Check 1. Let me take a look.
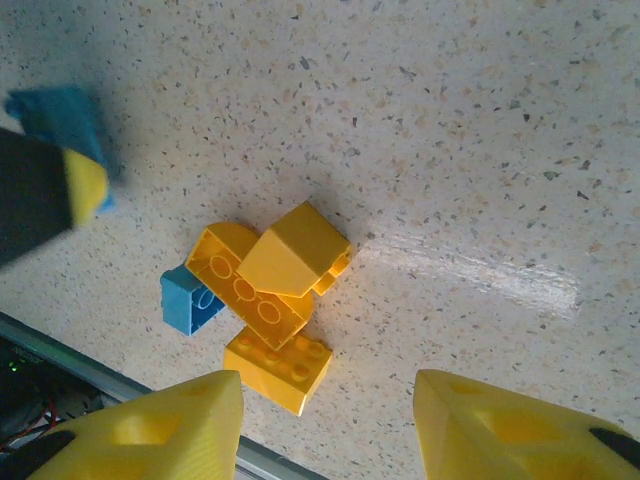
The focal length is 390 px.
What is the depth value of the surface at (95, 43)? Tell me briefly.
About 19 cm.
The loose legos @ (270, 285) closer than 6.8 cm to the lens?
Nope
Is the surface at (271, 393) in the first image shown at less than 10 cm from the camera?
Nope
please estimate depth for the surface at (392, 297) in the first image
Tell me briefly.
Approximately 18 cm.
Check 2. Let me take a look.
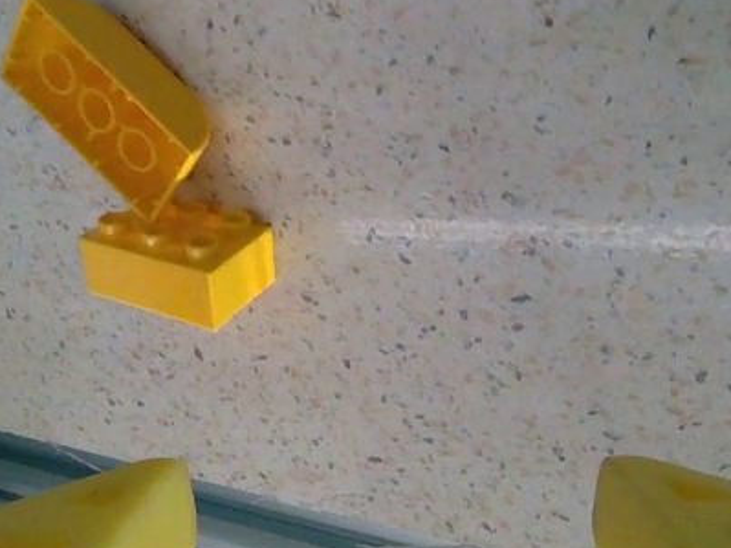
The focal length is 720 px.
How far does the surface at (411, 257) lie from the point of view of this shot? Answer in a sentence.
Its depth is about 20 cm.
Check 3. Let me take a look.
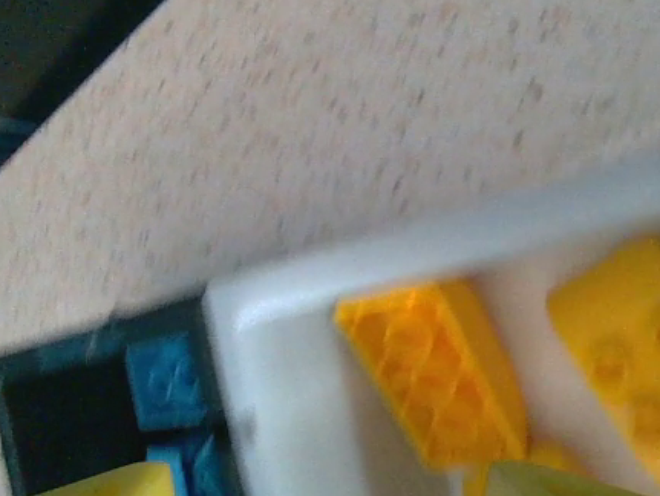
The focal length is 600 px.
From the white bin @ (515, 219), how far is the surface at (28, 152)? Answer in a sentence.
The distance is about 30 cm.
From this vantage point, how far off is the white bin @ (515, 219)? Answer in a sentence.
Its depth is about 10 cm.
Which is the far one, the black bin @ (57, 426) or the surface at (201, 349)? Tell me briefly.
Looks like the black bin @ (57, 426).
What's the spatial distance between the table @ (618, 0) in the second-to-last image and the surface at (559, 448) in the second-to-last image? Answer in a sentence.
The distance is about 12 cm.
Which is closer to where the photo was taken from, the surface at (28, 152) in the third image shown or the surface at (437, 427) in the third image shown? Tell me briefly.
Closer: the surface at (437, 427) in the third image shown
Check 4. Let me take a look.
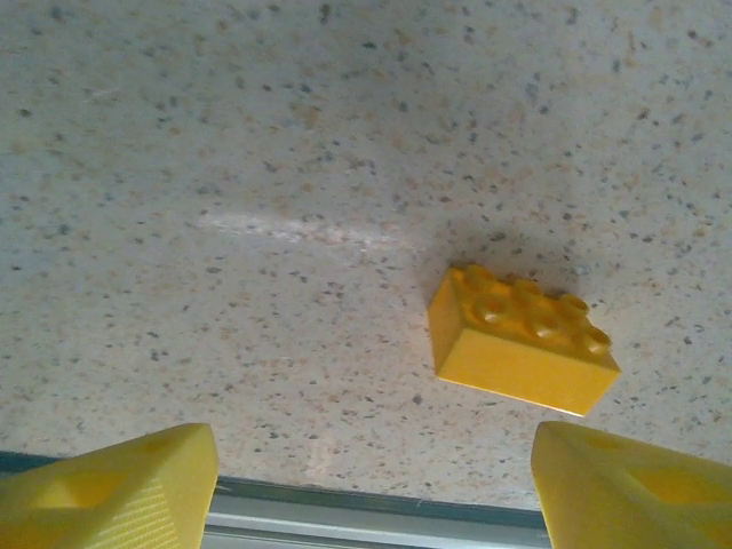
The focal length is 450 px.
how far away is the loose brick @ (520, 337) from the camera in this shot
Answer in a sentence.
The depth is 12 cm.
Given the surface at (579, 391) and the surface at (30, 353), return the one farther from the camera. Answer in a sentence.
The surface at (30, 353) is more distant.
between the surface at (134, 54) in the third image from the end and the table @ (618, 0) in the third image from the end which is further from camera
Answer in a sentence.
The surface at (134, 54) in the third image from the end is further away.
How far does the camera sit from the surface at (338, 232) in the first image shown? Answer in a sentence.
The depth is 17 cm.
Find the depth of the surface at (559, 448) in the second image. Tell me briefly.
21 cm.
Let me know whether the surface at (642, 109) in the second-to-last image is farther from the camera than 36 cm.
Nope
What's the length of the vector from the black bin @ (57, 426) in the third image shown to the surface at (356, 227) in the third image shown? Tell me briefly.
Roughly 13 cm.
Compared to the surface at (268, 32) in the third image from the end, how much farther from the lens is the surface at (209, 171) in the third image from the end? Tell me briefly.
Around 3 cm, I think.
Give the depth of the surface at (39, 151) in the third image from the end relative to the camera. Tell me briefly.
Estimated at 25 cm.
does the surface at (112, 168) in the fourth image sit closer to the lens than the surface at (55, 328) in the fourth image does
Yep
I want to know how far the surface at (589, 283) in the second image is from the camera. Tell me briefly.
Somewhere near 18 cm.
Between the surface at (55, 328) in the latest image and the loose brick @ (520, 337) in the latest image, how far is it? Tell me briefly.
Somewhere around 16 cm.
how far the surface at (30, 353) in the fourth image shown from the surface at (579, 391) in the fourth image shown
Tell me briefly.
roughly 19 cm
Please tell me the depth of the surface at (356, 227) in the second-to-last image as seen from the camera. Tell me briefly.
Around 21 cm.
